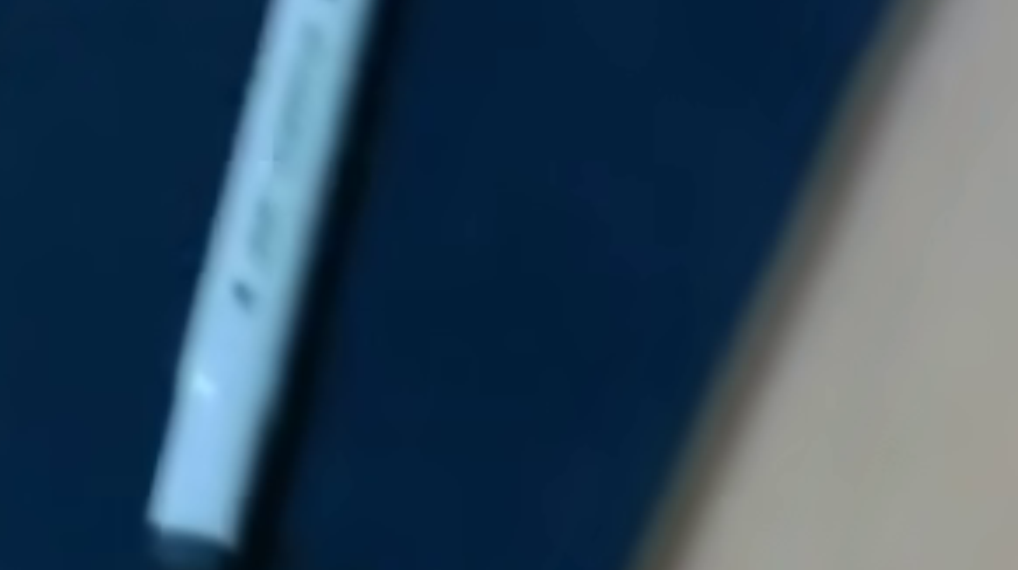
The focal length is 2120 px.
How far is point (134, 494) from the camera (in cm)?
34.2
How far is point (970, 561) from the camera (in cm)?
34.8
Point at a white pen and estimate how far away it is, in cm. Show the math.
Position in the image: (316, 40)
Edges: (228, 174), (326, 199)
Apparent size = √((326 - 228)² + (199 - 174)²) = 101 px
Real size ≈ 1.7 cm
Depth = focal length · real size / apparent size = 2120 · 1.7 / 101 = 35.7 cm
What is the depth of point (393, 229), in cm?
36.3
